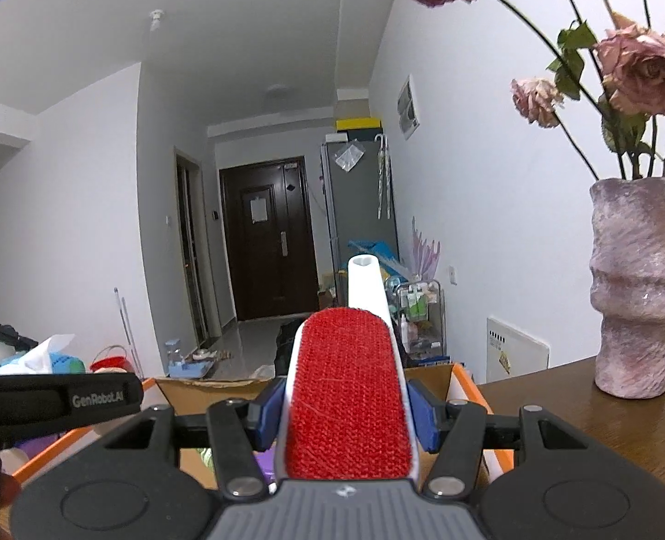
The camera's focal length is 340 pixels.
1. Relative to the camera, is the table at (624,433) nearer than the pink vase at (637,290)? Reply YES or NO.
YES.
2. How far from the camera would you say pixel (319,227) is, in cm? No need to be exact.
459 cm.
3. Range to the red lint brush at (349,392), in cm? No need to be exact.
12 cm.
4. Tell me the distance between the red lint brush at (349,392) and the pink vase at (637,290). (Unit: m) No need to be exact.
0.32 m.
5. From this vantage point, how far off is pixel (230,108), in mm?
3782 mm.
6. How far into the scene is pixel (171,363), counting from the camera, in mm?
2498 mm.
